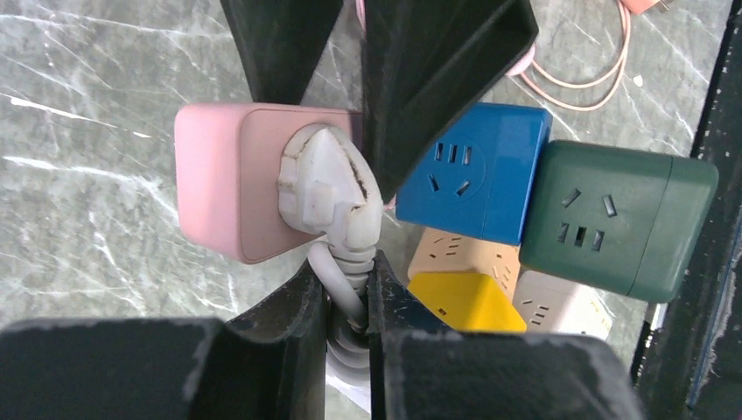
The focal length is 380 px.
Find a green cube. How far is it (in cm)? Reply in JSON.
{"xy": [622, 200], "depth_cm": 13.5}
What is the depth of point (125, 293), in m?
0.277
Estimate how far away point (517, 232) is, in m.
0.153
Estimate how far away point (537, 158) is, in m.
0.149
